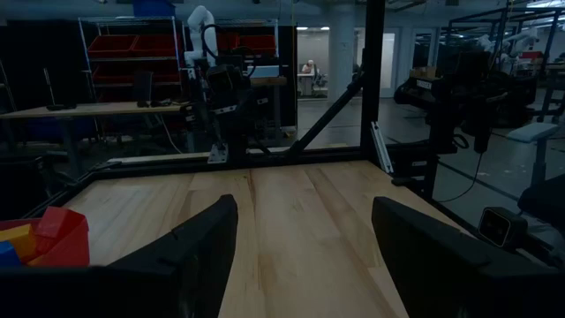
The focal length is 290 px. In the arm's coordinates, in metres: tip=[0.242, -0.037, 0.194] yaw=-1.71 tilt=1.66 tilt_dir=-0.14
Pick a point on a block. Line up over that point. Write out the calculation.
Block: at (18, 235)
Where the gripper would land: below the picture
Error right in the picture ≈ -0.348 m
Error up in the picture ≈ 0.218 m
Picture right, in the arm's axes = (cos(yaw), sin(yaw)) = (cos(-1.71), sin(-1.71)) = (-0.139, -0.990)
Picture up, in the arm's axes = (-sin(yaw), cos(yaw)) = (0.990, -0.139)
Move = error right × picture right + error up × picture up = -0.348 × (-0.139, -0.990) + 0.218 × (0.990, -0.139) = (0.264, 0.314) m
Goal = tip + move = (0.242, -0.037) + (0.264, 0.314) = (0.506, 0.277) m
Length of the move = √(0.264² + 0.314²) = 0.410 m
Lined up already (within 0.02 m)? 0.410 ≥ 0.02, so no
